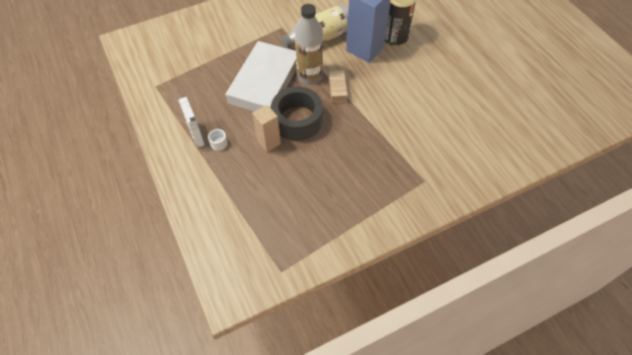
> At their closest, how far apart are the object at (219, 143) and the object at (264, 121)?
6.2 centimeters
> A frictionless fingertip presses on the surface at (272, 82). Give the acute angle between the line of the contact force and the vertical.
0 degrees
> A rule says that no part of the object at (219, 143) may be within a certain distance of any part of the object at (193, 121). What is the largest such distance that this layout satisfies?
1.3 centimeters
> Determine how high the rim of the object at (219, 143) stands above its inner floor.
2.2 centimeters
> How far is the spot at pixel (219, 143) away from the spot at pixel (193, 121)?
7.3 centimeters
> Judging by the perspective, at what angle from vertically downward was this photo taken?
32 degrees
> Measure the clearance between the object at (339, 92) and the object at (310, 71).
1.5 centimeters
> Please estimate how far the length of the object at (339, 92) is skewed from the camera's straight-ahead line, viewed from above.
3 degrees
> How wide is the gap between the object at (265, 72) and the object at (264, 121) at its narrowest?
4.4 centimeters
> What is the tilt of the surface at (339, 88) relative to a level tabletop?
0 degrees
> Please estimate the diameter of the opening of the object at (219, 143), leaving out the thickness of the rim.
3.1 centimeters
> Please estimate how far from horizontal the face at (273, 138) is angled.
90 degrees
